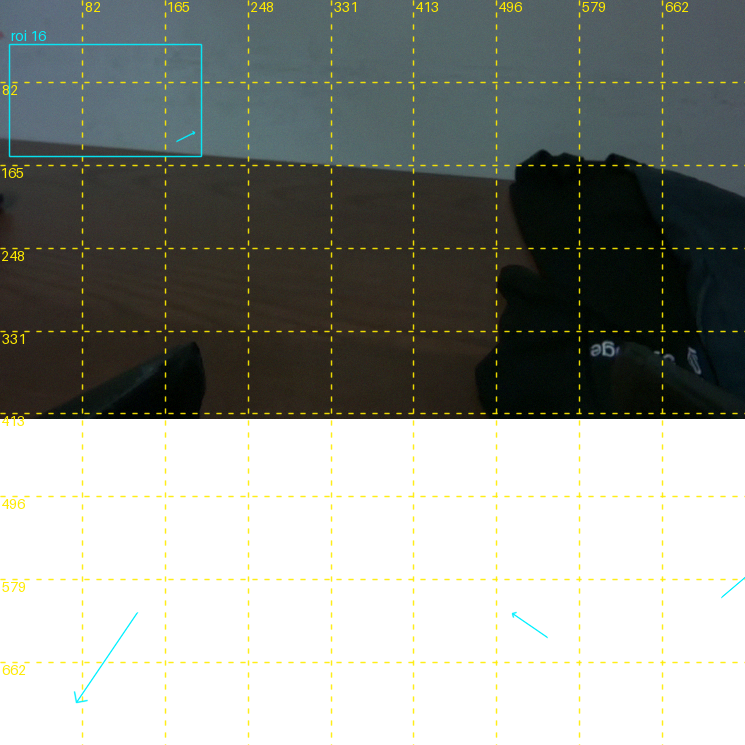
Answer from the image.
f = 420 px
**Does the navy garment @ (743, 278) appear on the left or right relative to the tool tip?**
Right.

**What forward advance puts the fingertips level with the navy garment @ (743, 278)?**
0.180 m.

